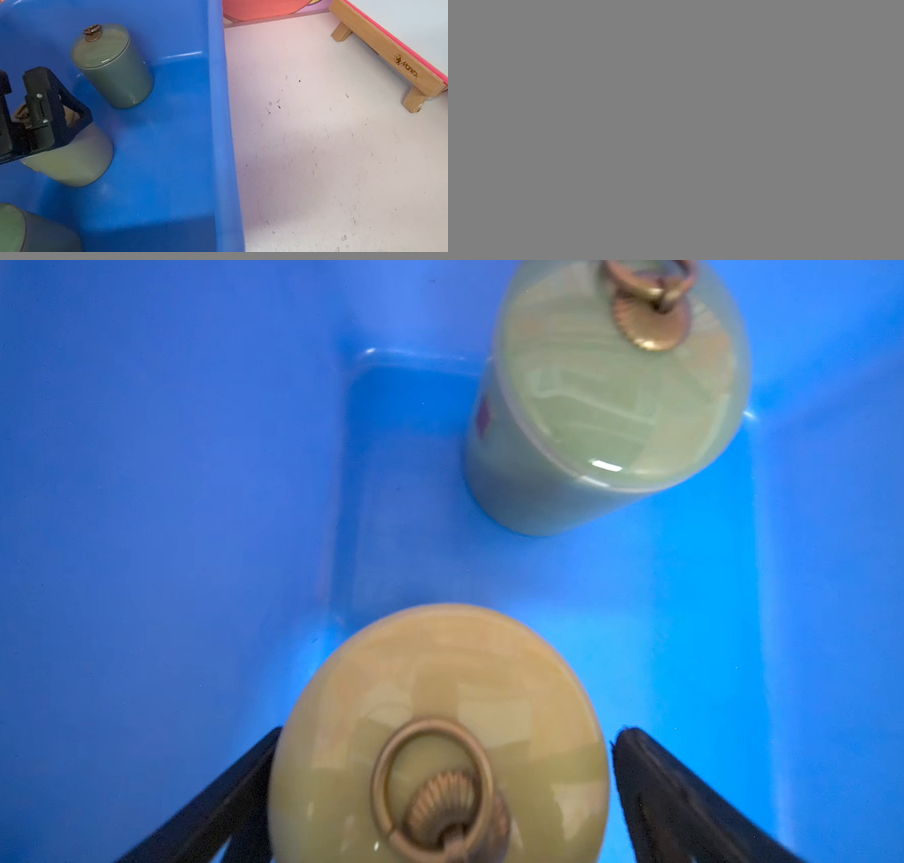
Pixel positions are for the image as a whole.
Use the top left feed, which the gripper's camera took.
the grey-green canister seen at (113, 67) - width (millimeters) ... 77
